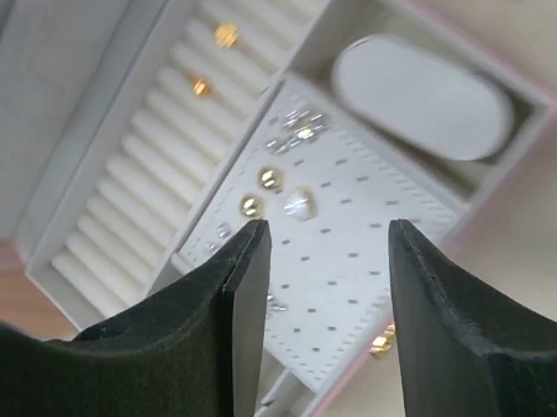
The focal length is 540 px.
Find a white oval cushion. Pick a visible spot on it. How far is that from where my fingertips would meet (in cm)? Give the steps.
Where the fingertips would meet: pixel (328, 230), depth ≈ 15.0 cm
White oval cushion: pixel (418, 95), depth ≈ 21.0 cm
Forward = object depth - fingertip depth = 21.0 - 15.0 = 6.0 cm
Right of the fingertips ≈ 3.4 cm
Down from the fingertips ≈ -4.6 cm
Distance = √(forward² + right² + down²) = √(6.0² + 3.4² + (-4.6)²) = 8.3 cm
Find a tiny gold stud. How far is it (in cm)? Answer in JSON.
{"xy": [225, 30], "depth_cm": 25.4}
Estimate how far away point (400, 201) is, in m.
0.222
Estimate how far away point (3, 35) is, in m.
0.224
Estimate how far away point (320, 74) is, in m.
0.243
